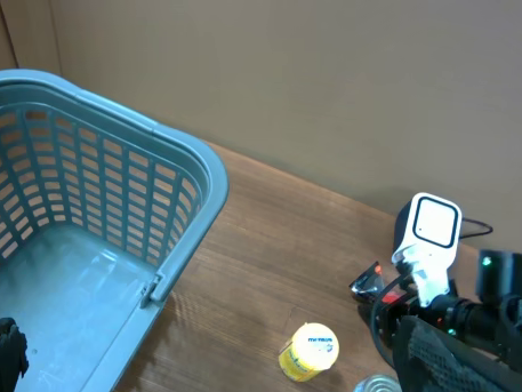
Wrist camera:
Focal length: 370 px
Could you work out how far sideways the hand needs to shift to line up with the yellow can? 12.4 cm to the right.
What's the along-axis gap between the gripper tips and the yellow can? ~26.2 cm.
how about the yellow can, up or down from the tool axis in the gripper cam? Down.
